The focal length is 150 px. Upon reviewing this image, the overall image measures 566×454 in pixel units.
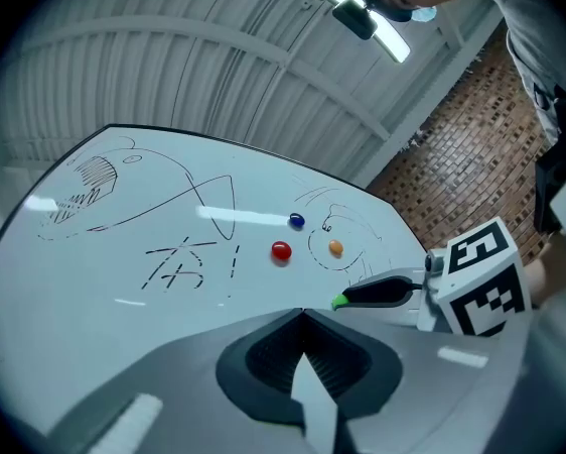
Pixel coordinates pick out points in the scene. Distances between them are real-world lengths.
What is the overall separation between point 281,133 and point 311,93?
49.6 centimetres

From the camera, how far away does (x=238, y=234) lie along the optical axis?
20.6 cm

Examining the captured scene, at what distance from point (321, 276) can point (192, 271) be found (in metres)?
0.167

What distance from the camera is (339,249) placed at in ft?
0.851

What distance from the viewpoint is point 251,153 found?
15.73 inches

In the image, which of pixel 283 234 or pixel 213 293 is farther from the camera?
pixel 283 234

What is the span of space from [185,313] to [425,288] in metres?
0.235

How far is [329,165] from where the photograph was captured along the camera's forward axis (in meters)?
1.824

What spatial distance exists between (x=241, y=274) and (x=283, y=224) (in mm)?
117

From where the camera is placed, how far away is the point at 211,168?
285 millimetres

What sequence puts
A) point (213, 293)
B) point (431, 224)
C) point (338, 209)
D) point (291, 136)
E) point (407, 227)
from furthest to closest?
point (291, 136) → point (431, 224) → point (407, 227) → point (338, 209) → point (213, 293)

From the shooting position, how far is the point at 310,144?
1587mm

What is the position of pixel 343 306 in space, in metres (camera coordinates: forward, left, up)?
(0.160, -0.072, -0.096)

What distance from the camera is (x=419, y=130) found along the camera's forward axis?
103.1 centimetres

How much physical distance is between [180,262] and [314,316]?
14.7cm

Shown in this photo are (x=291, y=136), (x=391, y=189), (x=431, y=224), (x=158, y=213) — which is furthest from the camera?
(x=291, y=136)

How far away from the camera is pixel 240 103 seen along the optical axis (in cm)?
116.7

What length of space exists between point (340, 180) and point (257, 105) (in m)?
1.222

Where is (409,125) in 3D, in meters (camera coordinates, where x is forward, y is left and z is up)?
(1.127, -1.290, 1.098)

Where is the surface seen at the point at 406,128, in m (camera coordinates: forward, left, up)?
(1.161, -1.270, 1.072)

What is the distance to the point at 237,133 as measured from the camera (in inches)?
54.07

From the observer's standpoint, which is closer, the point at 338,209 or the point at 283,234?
the point at 283,234

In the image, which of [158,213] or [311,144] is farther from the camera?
[311,144]
